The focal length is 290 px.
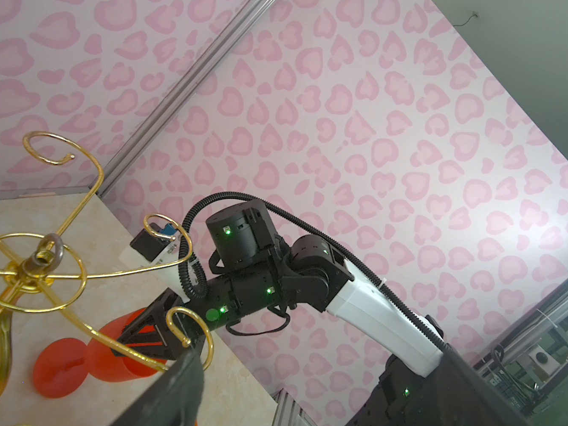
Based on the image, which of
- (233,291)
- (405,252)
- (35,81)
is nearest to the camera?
(233,291)

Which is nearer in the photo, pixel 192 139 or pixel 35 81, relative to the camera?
pixel 35 81

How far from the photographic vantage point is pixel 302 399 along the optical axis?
0.823 metres

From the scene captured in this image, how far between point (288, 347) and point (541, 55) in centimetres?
236.3

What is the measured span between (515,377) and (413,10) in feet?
2.808

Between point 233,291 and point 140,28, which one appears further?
point 140,28

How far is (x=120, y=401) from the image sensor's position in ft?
1.682

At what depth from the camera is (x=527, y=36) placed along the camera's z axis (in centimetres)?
168.8

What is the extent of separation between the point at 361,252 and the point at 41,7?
73.2 centimetres

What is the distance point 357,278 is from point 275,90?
1.814 ft

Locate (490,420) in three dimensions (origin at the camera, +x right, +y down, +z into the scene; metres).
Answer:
(0.048, 0.045, 0.062)

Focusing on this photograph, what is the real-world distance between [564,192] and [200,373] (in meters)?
0.904

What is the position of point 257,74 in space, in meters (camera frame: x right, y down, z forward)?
(-0.065, -0.336, 0.740)

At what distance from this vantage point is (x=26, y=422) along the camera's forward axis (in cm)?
41.8

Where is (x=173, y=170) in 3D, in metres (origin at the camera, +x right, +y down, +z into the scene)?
(-0.295, -0.109, 0.818)

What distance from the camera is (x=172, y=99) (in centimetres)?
76.3

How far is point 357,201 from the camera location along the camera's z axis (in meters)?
0.738

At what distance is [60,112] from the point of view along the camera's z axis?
0.589 metres

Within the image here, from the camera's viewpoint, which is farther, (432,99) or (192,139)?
(192,139)

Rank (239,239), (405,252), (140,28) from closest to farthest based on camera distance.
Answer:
1. (239,239)
2. (140,28)
3. (405,252)

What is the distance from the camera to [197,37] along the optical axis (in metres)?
0.673

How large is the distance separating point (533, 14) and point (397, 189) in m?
1.857

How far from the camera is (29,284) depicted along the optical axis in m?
0.195
